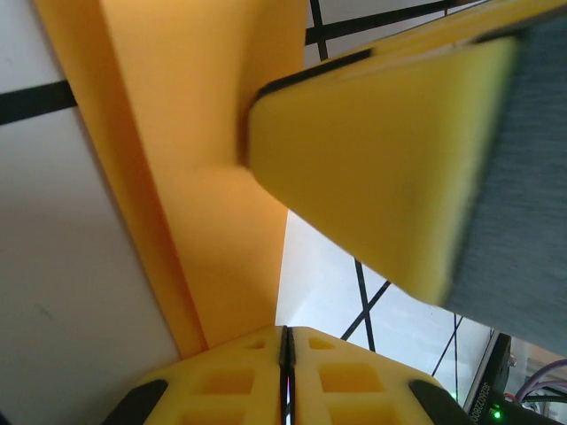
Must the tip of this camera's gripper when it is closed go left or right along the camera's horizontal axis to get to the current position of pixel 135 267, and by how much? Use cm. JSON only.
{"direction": "left", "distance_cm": 2.9}

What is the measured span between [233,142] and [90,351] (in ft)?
0.151

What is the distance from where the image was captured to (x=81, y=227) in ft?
0.192

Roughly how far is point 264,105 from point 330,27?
0.058 m

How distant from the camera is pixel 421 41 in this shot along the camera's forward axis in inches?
2.14

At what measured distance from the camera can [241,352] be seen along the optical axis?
0.241 feet

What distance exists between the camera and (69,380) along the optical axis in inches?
2.37

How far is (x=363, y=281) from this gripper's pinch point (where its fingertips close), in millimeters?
51

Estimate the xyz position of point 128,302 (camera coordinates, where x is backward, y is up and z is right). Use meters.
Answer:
(-0.066, -0.017, -0.029)

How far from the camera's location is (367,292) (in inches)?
5.42

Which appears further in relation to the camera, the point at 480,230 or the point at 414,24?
the point at 414,24

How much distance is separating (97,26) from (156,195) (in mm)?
26

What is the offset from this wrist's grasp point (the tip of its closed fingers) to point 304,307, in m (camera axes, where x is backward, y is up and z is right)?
(-0.014, 0.006, 0.005)

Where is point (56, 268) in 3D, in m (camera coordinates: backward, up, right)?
(-0.057, -0.009, -0.037)

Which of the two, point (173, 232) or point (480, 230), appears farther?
point (173, 232)

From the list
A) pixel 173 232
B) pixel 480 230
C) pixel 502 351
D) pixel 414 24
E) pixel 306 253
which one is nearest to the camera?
pixel 480 230

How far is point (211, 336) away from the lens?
0.258 ft

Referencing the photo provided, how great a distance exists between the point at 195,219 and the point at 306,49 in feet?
0.187

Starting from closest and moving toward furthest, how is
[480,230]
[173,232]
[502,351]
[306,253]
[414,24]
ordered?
1. [480,230]
2. [173,232]
3. [306,253]
4. [414,24]
5. [502,351]

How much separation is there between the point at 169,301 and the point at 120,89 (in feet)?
0.136

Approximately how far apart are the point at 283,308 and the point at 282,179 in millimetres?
52

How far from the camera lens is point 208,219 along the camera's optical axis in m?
0.070

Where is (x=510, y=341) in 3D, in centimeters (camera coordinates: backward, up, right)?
(-38.9, -14.2, 25.6)

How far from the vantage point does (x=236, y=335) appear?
0.276 feet

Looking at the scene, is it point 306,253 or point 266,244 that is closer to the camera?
point 266,244

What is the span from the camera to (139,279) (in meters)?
0.067

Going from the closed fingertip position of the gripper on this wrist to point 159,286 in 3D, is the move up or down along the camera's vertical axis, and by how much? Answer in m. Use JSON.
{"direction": "up", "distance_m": 0.020}
